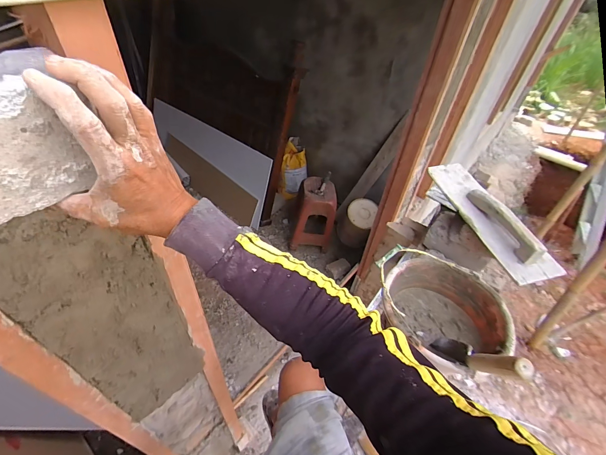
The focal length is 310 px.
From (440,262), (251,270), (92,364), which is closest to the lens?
(251,270)

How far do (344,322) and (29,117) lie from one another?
0.335m

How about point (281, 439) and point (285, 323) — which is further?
point (281, 439)

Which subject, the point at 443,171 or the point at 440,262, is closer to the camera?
the point at 440,262

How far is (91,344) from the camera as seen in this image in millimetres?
462

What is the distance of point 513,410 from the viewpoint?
1.759m

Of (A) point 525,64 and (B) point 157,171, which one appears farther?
(A) point 525,64

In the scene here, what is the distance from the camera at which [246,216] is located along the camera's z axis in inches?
114.50

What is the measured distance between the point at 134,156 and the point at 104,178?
3.3 cm

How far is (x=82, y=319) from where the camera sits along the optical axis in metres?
0.423

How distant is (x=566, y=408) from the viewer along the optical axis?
1.849 metres

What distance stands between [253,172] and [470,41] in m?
1.871

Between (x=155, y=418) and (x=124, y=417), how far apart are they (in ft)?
0.429

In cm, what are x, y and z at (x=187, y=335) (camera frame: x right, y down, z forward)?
(-24.8, 23.2, 65.9)

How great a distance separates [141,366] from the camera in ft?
1.922

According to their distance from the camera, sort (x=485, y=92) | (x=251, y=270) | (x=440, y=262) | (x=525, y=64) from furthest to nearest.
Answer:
(x=525, y=64)
(x=485, y=92)
(x=440, y=262)
(x=251, y=270)

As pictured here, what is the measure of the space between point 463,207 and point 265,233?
2.027m

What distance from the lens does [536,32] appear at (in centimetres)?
180.4

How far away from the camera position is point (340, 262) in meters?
2.349

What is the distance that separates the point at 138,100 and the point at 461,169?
0.955m

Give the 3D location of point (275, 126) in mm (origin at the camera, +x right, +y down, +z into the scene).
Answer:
(-212, -772, 2340)

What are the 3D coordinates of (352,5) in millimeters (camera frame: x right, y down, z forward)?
(305, -1377, 1899)

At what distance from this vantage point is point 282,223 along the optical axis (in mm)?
2817
